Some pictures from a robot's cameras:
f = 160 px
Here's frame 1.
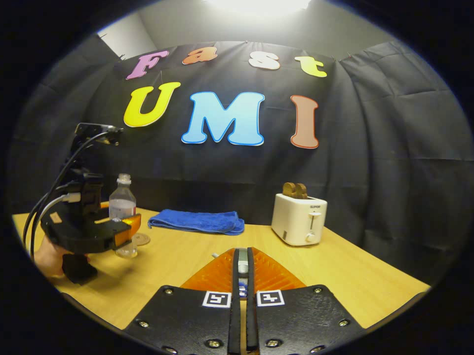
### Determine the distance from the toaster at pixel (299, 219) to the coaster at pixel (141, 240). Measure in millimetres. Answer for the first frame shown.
472 mm.

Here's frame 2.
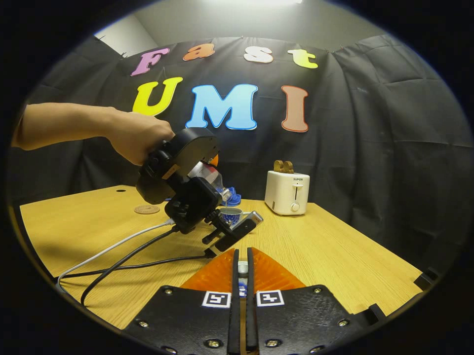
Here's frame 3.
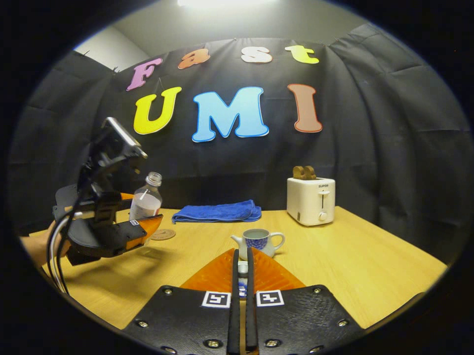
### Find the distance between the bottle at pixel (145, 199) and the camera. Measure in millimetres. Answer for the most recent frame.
261 mm.

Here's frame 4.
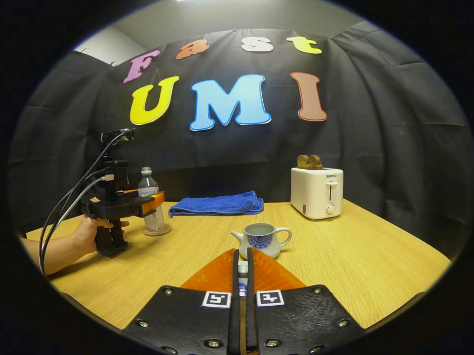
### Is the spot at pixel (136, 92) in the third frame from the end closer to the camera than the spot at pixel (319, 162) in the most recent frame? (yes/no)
No.

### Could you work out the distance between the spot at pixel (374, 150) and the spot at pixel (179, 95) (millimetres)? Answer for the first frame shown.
997 mm.

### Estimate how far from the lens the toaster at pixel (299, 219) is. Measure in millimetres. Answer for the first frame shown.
424 mm.

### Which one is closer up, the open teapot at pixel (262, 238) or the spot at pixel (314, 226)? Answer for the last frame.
The open teapot at pixel (262, 238).

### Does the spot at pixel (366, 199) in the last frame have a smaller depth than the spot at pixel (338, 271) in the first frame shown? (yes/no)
No.

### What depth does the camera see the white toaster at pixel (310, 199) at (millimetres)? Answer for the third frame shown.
445 mm.

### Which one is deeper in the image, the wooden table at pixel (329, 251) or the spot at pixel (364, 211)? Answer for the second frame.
The spot at pixel (364, 211).

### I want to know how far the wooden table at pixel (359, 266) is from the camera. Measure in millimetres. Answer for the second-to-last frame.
190 mm.

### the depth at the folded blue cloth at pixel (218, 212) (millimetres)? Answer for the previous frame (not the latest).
609 mm.

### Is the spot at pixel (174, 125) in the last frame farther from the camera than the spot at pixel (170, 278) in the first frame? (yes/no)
Yes.

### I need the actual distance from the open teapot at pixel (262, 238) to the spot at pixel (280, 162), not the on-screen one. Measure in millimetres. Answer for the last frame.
461 mm.

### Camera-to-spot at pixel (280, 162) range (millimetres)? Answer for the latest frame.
644 mm.

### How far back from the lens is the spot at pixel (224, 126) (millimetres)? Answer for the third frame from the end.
739 mm.

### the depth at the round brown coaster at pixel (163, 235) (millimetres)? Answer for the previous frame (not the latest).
422 mm.

